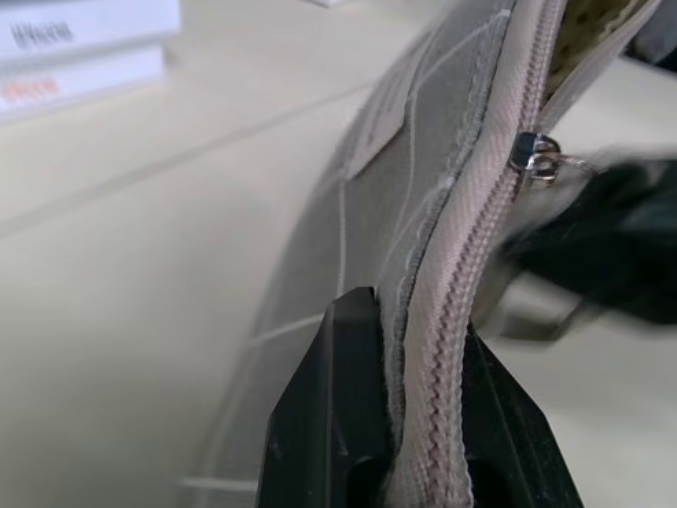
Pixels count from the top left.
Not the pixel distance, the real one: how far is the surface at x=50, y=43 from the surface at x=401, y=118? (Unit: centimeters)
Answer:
The distance is about 24.3 centimeters.
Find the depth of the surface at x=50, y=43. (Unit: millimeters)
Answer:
Depth: 282 millimeters.
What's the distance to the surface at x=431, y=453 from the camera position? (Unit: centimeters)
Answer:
The camera is 5.8 centimeters from the surface at x=431, y=453.
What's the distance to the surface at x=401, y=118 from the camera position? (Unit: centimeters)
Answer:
About 12.4 centimeters from the camera.
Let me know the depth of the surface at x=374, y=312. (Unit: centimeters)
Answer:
Roughly 7.8 centimeters.
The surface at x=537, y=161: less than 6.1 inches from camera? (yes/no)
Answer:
yes
